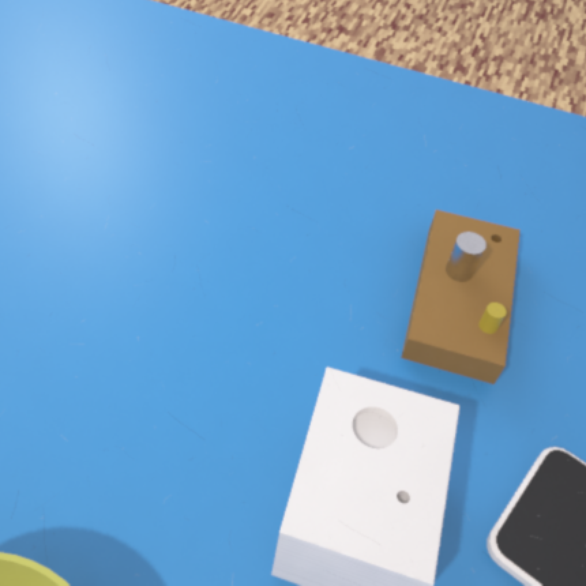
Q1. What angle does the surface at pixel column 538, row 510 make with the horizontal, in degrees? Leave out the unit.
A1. 0

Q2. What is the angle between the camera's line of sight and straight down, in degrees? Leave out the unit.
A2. 36

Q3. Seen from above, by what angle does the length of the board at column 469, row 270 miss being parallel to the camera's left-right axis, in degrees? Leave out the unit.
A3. 74

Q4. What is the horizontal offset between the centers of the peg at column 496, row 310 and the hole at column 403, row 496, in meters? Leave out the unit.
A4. 0.127

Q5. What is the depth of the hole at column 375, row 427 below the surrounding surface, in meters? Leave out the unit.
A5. 0.005

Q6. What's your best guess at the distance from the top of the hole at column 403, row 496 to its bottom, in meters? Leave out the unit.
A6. 0.006

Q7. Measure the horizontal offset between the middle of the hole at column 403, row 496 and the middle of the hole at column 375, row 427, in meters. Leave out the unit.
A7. 0.030

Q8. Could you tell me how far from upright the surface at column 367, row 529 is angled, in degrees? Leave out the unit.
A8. 90

